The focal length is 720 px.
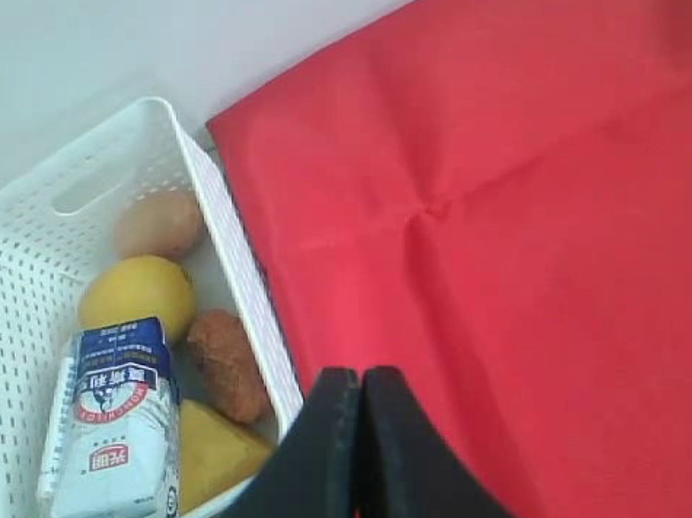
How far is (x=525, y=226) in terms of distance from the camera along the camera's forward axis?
1.180 feet

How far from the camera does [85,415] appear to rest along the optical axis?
332mm

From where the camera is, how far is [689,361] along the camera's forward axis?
12.25 inches

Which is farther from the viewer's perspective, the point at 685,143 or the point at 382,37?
the point at 382,37

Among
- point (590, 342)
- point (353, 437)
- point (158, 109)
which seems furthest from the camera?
point (158, 109)

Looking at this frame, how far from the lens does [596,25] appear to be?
368mm

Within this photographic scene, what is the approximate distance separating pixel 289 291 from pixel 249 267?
25 millimetres

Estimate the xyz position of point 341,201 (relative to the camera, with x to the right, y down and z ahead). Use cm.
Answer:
(-0.2, -3.2, 39.6)

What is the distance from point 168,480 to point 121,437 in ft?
0.092

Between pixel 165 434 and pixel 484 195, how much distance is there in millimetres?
195

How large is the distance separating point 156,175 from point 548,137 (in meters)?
0.224

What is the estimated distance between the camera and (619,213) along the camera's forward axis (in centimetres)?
34.3

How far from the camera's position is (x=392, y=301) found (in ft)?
1.214

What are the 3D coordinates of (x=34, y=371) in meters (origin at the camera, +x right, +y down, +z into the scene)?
(-0.169, 0.061, 0.398)

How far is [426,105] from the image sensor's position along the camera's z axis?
392 millimetres

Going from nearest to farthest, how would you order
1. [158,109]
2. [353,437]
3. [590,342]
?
[353,437]
[590,342]
[158,109]

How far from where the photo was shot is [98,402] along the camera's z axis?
0.337m

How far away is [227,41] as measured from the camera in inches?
15.40

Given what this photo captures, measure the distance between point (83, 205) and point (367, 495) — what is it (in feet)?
1.218

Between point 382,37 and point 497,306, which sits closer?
point 497,306

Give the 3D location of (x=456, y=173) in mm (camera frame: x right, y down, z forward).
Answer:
(59, -46, 382)

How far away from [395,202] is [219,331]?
118 mm

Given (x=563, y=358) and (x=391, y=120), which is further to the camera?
(x=391, y=120)
